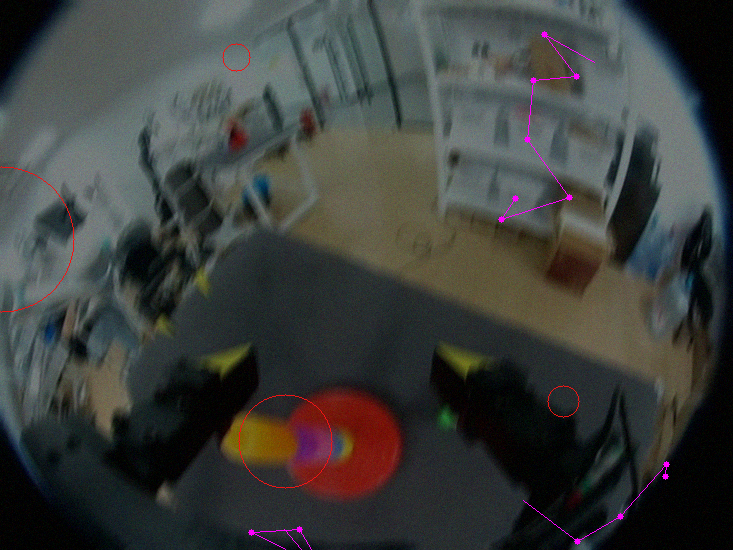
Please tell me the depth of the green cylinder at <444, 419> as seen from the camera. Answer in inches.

around 10.4 inches

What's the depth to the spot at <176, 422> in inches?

around 1.7 inches

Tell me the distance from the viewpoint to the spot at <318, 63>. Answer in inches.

around 122.8 inches

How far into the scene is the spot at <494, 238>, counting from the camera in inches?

around 55.7 inches

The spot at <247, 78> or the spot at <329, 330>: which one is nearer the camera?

the spot at <329, 330>

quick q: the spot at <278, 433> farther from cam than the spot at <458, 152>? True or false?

false

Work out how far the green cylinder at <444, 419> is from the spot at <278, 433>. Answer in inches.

around 8.9 inches

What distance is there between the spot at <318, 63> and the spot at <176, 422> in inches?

around 189.4 inches

